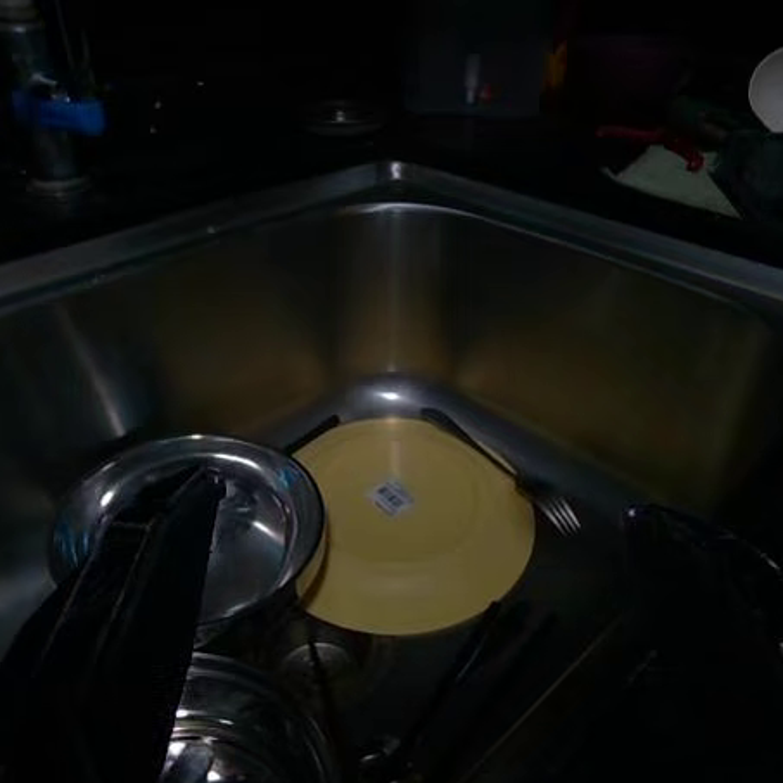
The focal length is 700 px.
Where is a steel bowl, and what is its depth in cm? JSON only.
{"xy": [267, 536], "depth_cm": 44.7}
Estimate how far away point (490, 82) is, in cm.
62.6
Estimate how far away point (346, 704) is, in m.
0.402
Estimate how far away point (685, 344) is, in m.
0.445
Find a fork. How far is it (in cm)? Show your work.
Location: (536, 491)
Endpoints: (433, 408), (578, 528)
Apparent size = sqrt((578 - 433)**2 + (528 - 408)**2) = 188 px
Actual size ~ 15.3 cm
Depth = focal length * actual size / apparent size = 700 * 15.3 / 188 = 57.0 cm
